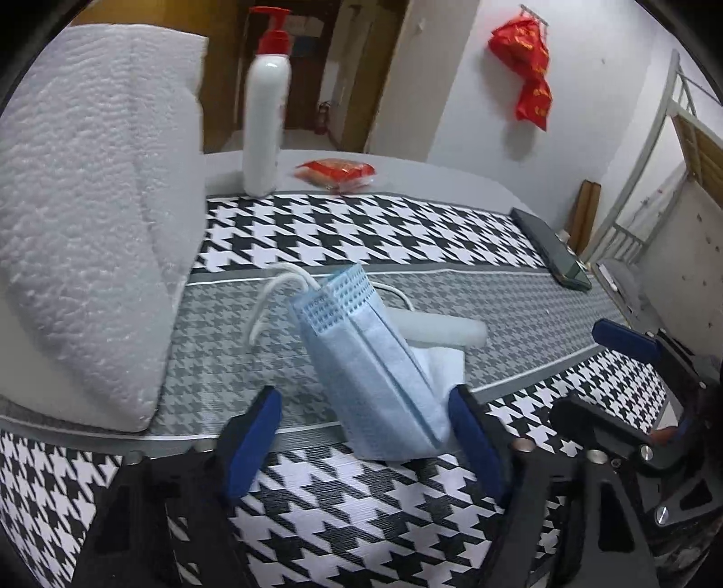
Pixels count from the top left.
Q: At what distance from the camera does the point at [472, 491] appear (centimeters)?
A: around 11.6 centimeters
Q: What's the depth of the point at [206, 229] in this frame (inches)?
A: around 8.0 inches
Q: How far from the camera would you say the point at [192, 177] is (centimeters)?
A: around 14.4 centimeters
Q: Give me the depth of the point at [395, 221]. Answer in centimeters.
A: around 26.5 centimeters
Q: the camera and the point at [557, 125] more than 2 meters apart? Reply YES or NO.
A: NO
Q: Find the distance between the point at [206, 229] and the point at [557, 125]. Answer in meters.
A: around 1.839 meters
